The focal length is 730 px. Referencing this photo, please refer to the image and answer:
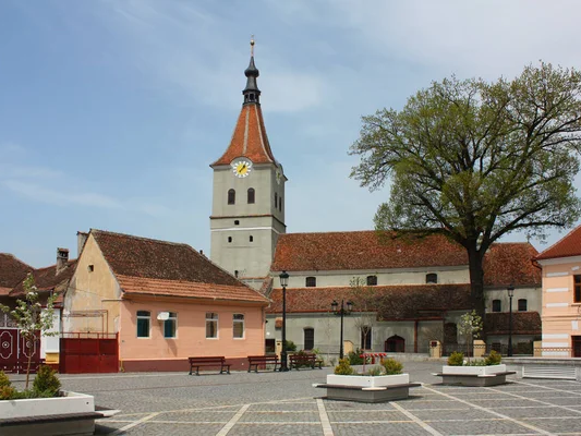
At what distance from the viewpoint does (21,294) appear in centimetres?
4342

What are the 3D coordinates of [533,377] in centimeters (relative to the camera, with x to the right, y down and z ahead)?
(841, 552, 2503)

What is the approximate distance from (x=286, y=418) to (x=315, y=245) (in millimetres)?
45503

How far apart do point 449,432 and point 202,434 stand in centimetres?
423

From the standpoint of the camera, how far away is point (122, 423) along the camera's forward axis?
13.4 meters

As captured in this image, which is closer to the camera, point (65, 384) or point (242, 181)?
point (65, 384)

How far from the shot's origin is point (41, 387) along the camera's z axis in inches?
466

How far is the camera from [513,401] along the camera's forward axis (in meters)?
17.5

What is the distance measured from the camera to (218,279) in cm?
3747

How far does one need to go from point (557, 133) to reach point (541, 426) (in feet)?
102

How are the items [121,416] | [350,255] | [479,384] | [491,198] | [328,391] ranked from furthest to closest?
1. [350,255]
2. [491,198]
3. [479,384]
4. [328,391]
5. [121,416]

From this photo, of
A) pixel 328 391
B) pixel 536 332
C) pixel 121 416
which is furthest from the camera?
pixel 536 332

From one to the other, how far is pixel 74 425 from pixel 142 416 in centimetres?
308

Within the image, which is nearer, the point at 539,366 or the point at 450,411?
the point at 450,411

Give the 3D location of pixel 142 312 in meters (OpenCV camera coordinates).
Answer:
(-6.49, 4.13, 31.84)

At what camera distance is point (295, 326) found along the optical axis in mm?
54311

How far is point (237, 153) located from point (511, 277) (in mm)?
25188

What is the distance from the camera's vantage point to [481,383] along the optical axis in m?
21.5

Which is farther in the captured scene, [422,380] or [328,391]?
[422,380]

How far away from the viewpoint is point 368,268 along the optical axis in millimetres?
56295

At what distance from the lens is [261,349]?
125 ft

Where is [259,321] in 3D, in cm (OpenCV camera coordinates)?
(-162, 545, 3842)

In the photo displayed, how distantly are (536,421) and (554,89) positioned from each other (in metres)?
29.3
